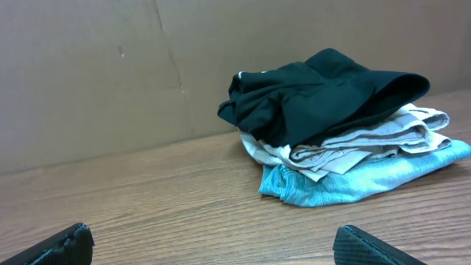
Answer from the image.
Operator check: the light blue garment @ (373, 177) left or right of TCP? Answer in a sentence.
Answer: It's right for the light blue garment @ (373, 177).
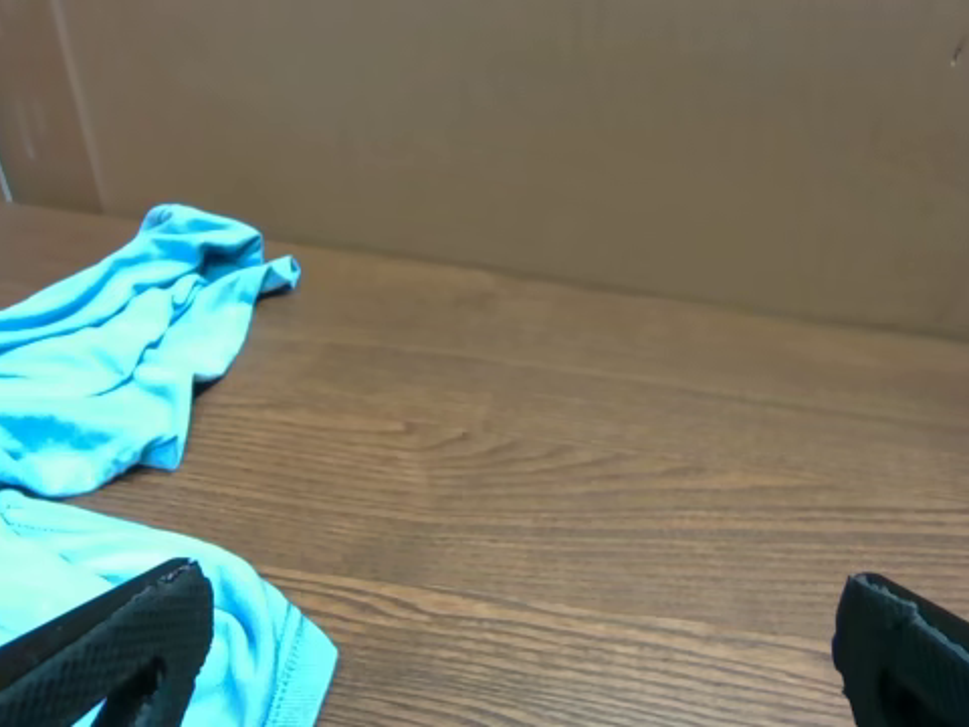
Operator check: the blue garment @ (35, 396) left or right of TCP? Answer in a sentence.
Answer: It's left for the blue garment @ (35, 396).
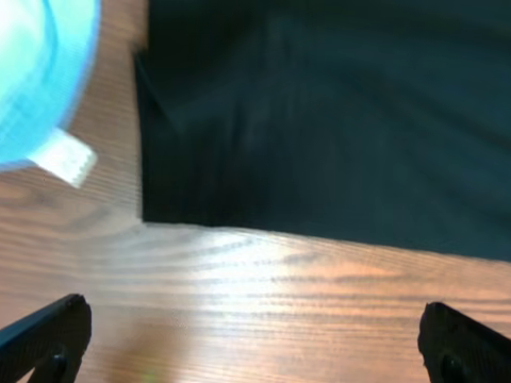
Operator check: the light blue garment @ (4, 49) left or right of TCP? Answer in a sentence.
Answer: It's left for the light blue garment @ (4, 49).
